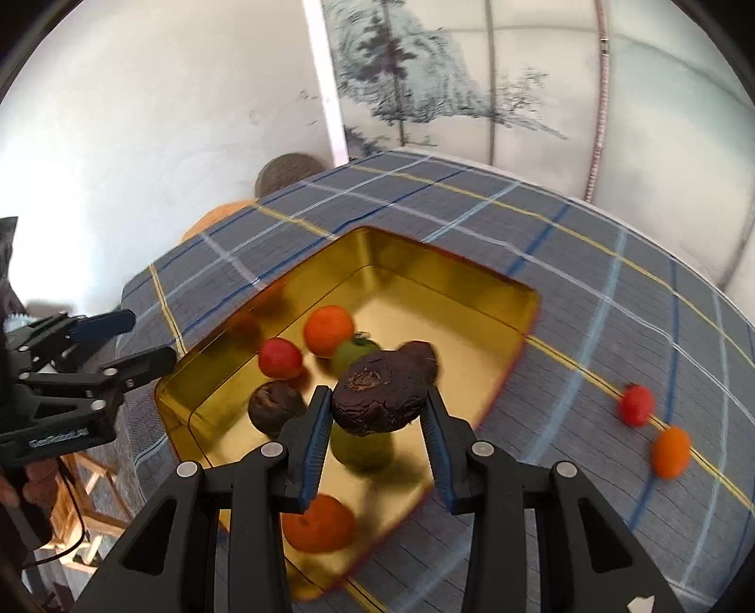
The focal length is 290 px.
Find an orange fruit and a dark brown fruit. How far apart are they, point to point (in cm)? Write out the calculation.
Orange fruit: at (329, 326), depth ≈ 20.6 cm
Dark brown fruit: at (381, 392), depth ≈ 10.6 cm
Offset across the image ≈ 4.2 cm
Depth offset = 20.6 - 10.6 = 10.0 cm
Distance = √(offset across the image² + depth offset²) = √(4.2² + 10.0²) = 10.8 cm
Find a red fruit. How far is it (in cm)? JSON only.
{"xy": [279, 356], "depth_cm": 19.9}
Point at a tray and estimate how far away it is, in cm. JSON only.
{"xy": [402, 288], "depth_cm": 27.0}
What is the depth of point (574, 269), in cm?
26.7
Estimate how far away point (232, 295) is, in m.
0.30
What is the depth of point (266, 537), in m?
0.05
